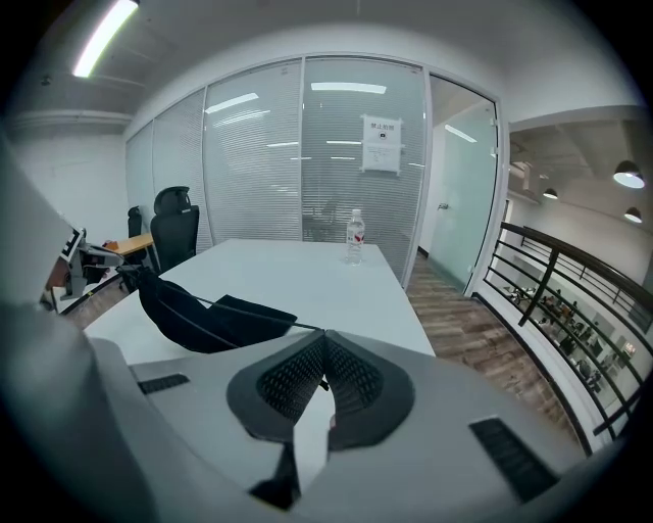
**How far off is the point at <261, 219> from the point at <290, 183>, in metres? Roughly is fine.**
0.44

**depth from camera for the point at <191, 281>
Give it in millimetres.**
474

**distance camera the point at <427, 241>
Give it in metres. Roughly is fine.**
2.37

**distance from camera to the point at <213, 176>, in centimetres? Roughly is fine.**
127

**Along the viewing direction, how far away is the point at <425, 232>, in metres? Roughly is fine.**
2.39

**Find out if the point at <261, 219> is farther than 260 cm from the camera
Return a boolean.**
false

